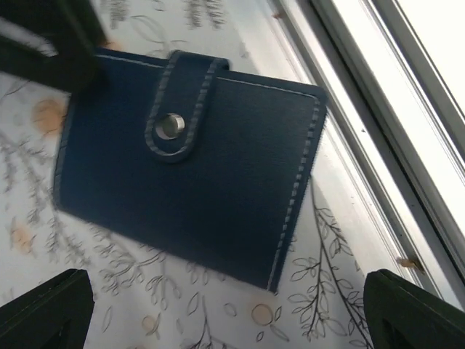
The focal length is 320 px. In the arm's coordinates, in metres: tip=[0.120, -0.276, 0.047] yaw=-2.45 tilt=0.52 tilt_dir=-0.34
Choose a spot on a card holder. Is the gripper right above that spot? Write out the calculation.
Card holder: pixel (190, 137)
Spot straight below the gripper: (246, 266)
Offset right in the image ≈ -0.019 m
Offset up in the image ≈ 0.048 m
Image right, in the arm's axes = (cos(yaw), sin(yaw)) = (cos(-2.45), sin(-2.45)) = (-0.770, -0.638)
Image up, in the arm's axes = (-sin(yaw), cos(yaw)) = (0.638, -0.770)
Move = offset right · image right + offset up · image up = -0.019 · (-0.770, -0.638) + 0.048 · (0.638, -0.770) = (0.045, -0.025) m
Goal = tip + move = (0.120, -0.276) + (0.045, -0.025) = (0.165, -0.301) m
Length of the move = √(0.045² + (-0.025)²) = 0.051 m
Lined up (within 0.02 m)? 0.051 ≥ 0.02, so no
